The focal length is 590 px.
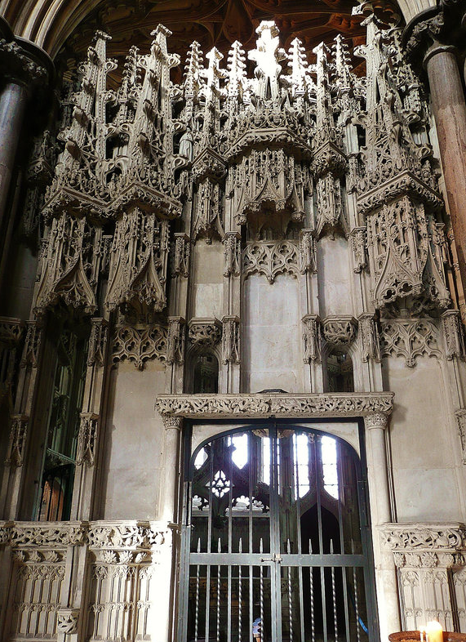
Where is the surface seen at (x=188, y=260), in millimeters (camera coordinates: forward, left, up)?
(9785, 751, 1004)

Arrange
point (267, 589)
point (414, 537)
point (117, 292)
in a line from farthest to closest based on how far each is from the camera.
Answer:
point (267, 589) > point (117, 292) > point (414, 537)

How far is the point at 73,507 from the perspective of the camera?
8207 millimetres

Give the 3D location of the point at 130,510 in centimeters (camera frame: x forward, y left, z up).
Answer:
(844, 147, -272)

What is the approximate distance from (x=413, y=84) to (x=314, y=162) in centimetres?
241

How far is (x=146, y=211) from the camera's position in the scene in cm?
953

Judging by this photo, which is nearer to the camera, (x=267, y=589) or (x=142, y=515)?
(x=142, y=515)

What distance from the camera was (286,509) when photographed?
9.94 metres

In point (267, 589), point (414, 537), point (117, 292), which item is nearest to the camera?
point (414, 537)

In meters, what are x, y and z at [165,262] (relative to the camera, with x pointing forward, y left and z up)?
(9.32, 1.08, 0.93)

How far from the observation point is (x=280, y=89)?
35.5ft

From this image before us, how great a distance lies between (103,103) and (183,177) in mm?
2155

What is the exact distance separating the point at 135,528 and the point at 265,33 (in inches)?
368

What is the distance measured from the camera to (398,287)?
28.3 ft

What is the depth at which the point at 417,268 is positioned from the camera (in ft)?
28.1

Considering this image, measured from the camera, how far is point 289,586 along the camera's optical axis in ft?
27.6

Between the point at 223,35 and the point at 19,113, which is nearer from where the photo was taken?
the point at 19,113

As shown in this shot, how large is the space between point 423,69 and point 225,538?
11.0 meters

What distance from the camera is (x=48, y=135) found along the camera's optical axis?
1023 centimetres

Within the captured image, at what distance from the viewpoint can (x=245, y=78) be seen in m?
11.4

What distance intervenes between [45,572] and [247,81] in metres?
9.16

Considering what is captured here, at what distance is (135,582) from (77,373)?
6.82 meters

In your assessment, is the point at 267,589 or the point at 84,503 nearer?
the point at 84,503
